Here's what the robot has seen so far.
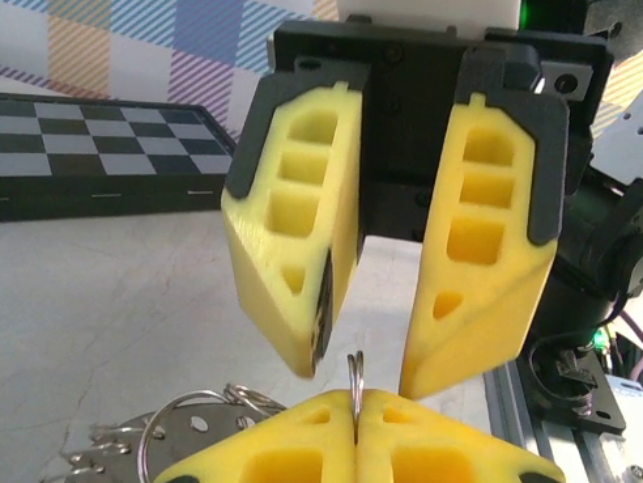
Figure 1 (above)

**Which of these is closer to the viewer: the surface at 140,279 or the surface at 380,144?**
the surface at 380,144

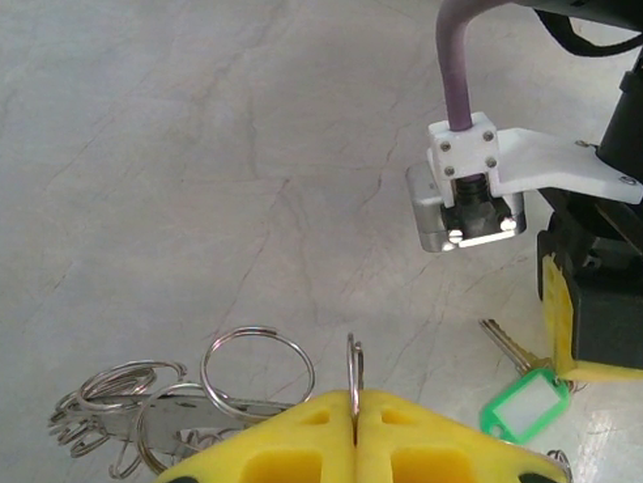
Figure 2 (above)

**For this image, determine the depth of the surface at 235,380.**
23.7 cm

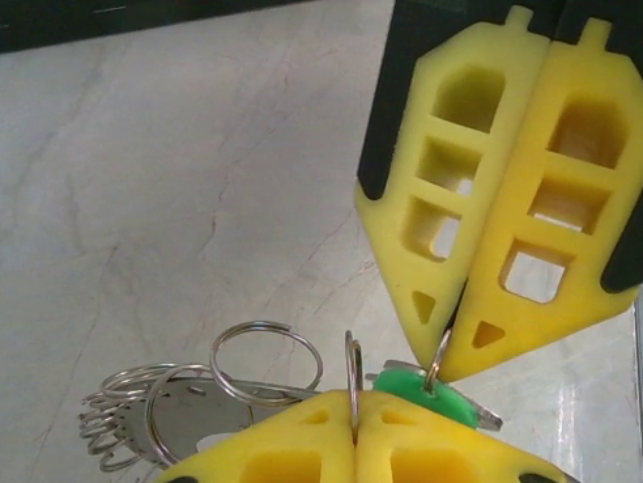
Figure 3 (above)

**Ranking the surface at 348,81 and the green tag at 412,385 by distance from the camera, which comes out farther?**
the surface at 348,81

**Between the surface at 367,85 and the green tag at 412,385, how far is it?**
31.5 cm

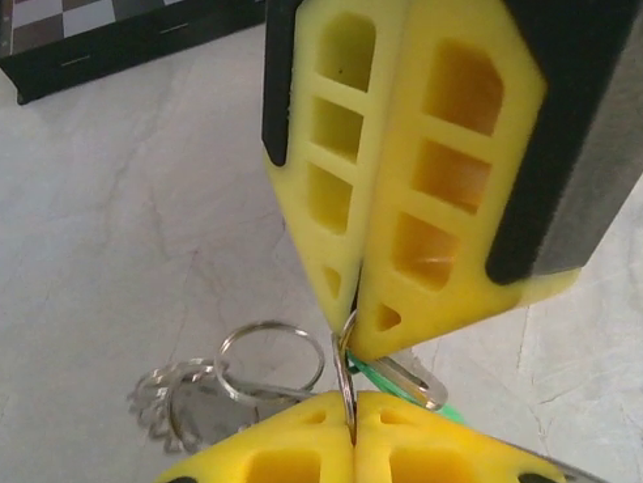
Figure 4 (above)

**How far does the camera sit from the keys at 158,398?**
25.7 cm

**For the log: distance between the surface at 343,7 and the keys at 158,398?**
23.3 cm

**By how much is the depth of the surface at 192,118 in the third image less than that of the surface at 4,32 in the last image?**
6.3 cm

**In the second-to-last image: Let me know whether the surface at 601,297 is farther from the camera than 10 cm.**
no

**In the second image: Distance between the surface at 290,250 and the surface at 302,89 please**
12.1 cm

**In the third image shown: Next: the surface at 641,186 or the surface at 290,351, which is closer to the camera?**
the surface at 641,186

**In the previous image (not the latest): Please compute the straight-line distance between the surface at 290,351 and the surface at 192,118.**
18.4 cm

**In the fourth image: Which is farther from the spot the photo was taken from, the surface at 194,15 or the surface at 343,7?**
the surface at 194,15

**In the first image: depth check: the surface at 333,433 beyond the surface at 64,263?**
no

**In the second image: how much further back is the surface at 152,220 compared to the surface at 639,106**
10.3 cm

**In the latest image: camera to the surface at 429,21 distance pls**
5.9 cm

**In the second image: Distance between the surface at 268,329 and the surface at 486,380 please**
10.7 cm

